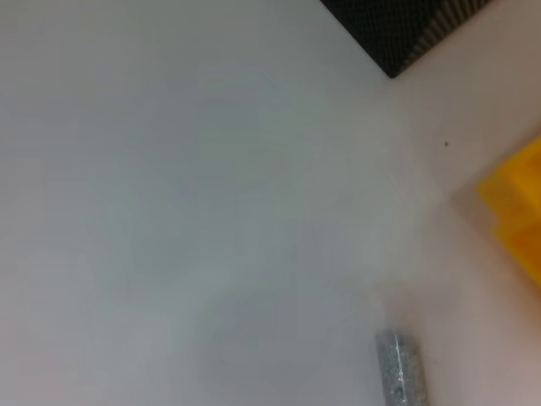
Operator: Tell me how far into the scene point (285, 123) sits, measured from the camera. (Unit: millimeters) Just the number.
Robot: 211
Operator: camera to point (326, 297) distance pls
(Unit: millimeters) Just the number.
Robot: 201
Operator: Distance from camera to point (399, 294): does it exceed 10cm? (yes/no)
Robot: yes
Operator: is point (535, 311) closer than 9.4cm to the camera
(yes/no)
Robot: no
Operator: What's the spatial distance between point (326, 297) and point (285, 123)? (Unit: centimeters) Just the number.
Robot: 6.5
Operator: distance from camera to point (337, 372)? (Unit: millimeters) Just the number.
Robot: 197
